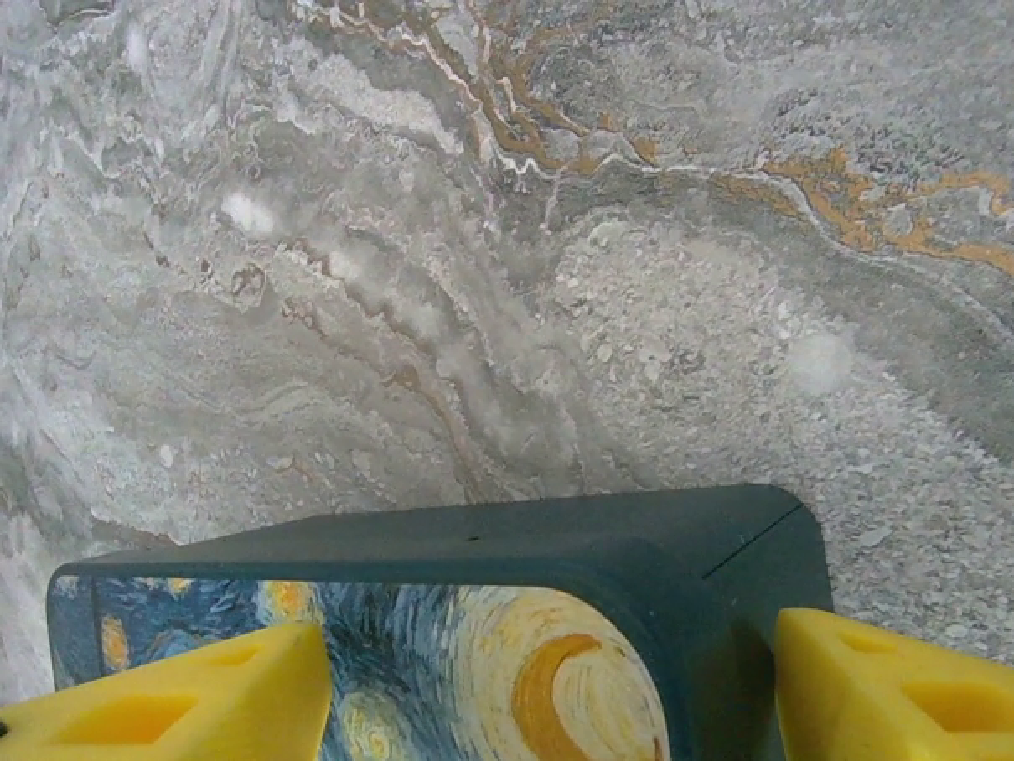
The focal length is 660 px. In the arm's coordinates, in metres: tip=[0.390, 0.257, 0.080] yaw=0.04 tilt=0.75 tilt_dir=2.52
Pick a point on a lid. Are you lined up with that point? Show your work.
Lid: at (505, 671)
Going straight down, the gripper lands at: (545, 650)
Error right in the image ≈ 0.004 m
Error up in the image ≈ 0.002 m
Image right, in the arm's axes = (cos(yaw), sin(yaw)) = (cos(0.04), sin(0.04)) = (0.999, 0.040)
Image up, in the arm's axes = (-sin(yaw), cos(yaw)) = (-0.040, 0.999)
Move = error right × image right + error up × image up = 0.004 × (0.999, 0.040) + 0.002 × (-0.040, 0.999) = (0.004, 0.002) m
Goal = tip + move = (0.390, 0.257) + (0.004, 0.002) = (0.394, 0.259) m
Length of the move = √(0.004² + 0.002²) = 0.004 m
Lined up (within 0.02 m)? 0.004 < 0.02, so yes
